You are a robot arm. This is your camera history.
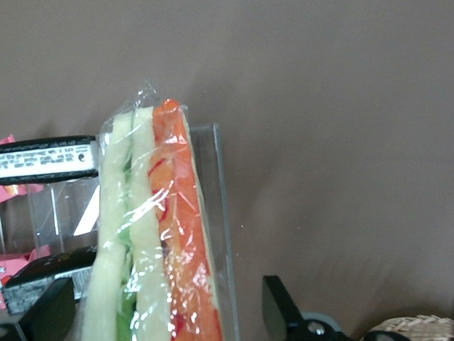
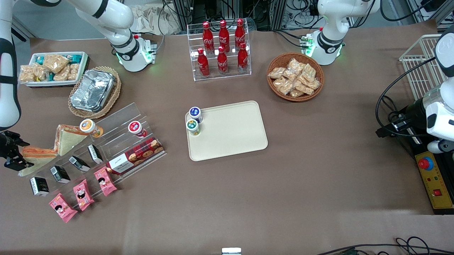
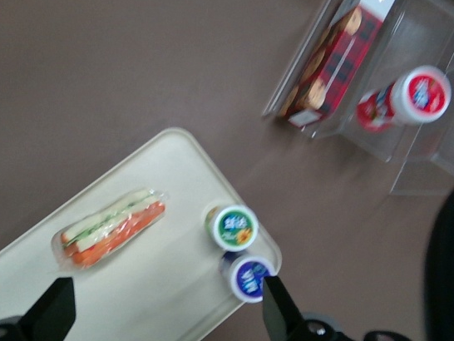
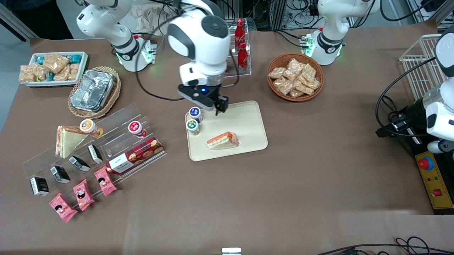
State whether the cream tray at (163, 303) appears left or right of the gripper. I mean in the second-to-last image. left
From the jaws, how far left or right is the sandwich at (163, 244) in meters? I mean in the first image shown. left 0.002 m
